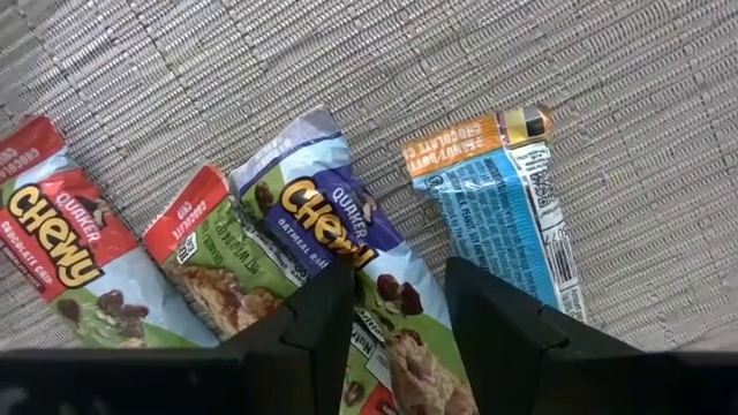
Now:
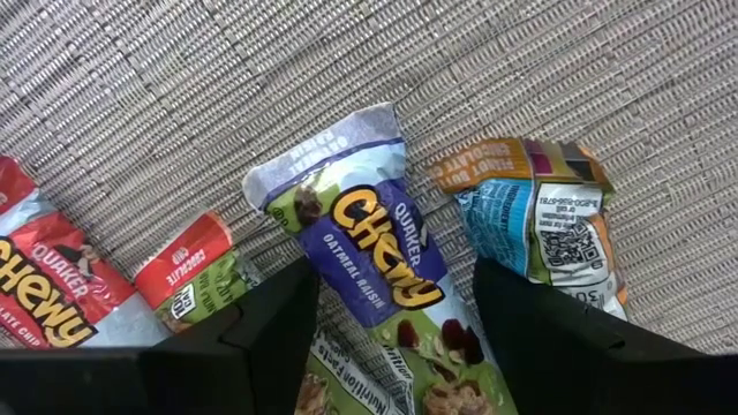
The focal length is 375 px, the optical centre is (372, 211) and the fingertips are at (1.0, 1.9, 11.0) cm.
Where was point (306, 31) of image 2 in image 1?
[303, 27]
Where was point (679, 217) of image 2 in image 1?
[615, 199]
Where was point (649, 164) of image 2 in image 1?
[586, 152]
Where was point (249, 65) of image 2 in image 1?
[255, 52]
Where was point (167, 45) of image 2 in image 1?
[189, 33]
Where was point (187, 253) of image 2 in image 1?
[190, 206]
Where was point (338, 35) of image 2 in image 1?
[329, 31]
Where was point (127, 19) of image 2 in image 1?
[158, 10]
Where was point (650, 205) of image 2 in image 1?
[589, 188]
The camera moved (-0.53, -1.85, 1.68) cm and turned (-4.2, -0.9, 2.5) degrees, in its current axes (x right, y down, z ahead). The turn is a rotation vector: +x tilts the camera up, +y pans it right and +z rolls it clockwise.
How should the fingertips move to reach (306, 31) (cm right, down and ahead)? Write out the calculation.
Match in image 1: (303, 27)
Lens distortion: small
Corrected for the turn = (303, 27) rotated by (4.2, 0.9, -2.5) degrees = (298, -5)
Shift in y = -5 - 31 = -36 px
Pixels from centre = -5 - 211 = -216 px
Depth = (focal length * move down - pixels from centre * move ahead) / shift = (375 * (-1.85) - (-216) * 1.68) / (-36) = (-693.75 - (-362.88)) / (-36) = -330.87 / (-36) = 9.2 cm
Right of the camera = (x - centre x) * depth / focal length = (306 - 372) * 9.2 / 375 = -1.6 cm
Down from the camera = (y - centre y) * depth / focal length = (31 - 211) * 9.2 / 375 = -4.4 cm
From the fingertips = (right, down, depth) - fingertips = (-1.6, -4.4, 9.2) - (1.0, 1.9, 11.0) = (-2.6, -6.3, -1.8) cm
Would closing now pinch that exact spot? no
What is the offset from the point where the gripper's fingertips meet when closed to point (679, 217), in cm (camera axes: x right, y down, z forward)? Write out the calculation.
Match in image 1: (615, 199)
Lens distortion: small
Corrected for the turn = (615, 199) rotated by (4.2, 0.9, -2.5) degrees = (624, 160)
Shift in y = 160 - 217 = -57 px
Pixels from centre = 160 - 211 = -51 px
Depth = (focal length * move down - pixels from centre * move ahead) / shift = (375 * (-1.85) - (-51) * 1.68) / (-57) = (-693.75 - (-85.68)) / (-57) = -608.07 / (-57) = 10.7 cm
Right of the camera = (x - centre x) * depth / focal length = (679 - 372) * 10.7 / 375 = 8.8 cm
Down from the camera = (y - centre y) * depth / focal length = (217 - 211) * 10.7 / 375 = 0.2 cm
From the fingertips = (right, down, depth) - fingertips = (8.8, 0.2, 10.7) - (1.0, 1.9, 11.0) = (7.8, -1.7, -0.3) cm
Would closing now pinch that exact spot? no
